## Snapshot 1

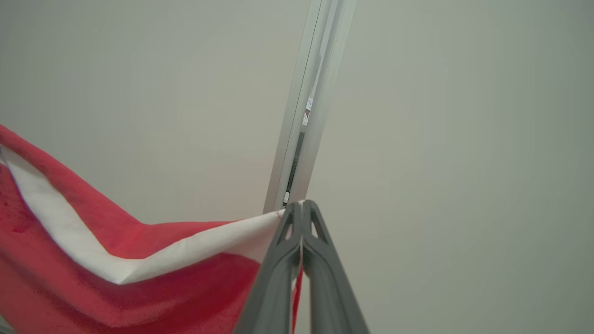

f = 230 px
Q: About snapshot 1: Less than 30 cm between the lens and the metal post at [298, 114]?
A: No
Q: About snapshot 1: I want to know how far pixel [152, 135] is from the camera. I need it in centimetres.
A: The camera is separated from pixel [152, 135] by 46.3 cm.
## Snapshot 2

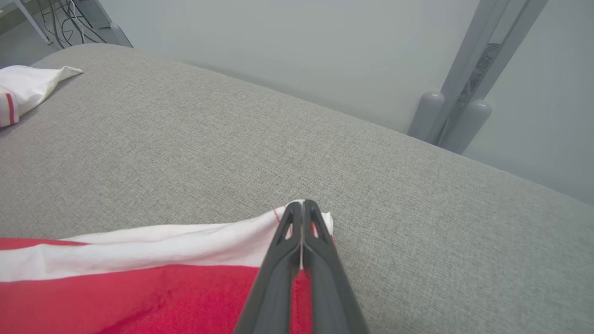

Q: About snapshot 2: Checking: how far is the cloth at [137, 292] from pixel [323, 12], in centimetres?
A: The cloth at [137, 292] and pixel [323, 12] sit about 45.0 cm from each other.
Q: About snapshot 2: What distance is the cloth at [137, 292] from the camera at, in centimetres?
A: From where the picture was taken, the cloth at [137, 292] is about 13.3 cm away.
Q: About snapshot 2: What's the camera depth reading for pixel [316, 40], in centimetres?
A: Pixel [316, 40] has a depth from the camera of 44.4 cm.
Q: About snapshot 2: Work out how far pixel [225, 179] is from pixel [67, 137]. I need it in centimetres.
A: distance from pixel [225, 179] to pixel [67, 137] is roughly 18.7 cm
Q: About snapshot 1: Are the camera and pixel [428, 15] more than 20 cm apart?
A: Yes
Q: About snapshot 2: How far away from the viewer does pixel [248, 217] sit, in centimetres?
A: The distance between the camera and pixel [248, 217] comes out to 18.4 cm.
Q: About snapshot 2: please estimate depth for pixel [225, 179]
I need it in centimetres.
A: From the lens, pixel [225, 179] is about 20.8 cm away.
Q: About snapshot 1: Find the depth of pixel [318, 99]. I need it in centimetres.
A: The range from the camera to pixel [318, 99] is 43.0 cm.
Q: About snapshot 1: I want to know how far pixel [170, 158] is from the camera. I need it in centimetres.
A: The image puts pixel [170, 158] at a depth of 46.8 cm.
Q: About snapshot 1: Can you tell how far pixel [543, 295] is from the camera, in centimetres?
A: The estimated depth of pixel [543, 295] from the camera is 44.3 cm.
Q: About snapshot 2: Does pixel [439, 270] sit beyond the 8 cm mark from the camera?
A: Yes
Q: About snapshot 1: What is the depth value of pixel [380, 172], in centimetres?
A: The distance between the camera and pixel [380, 172] comes out to 43.7 cm.
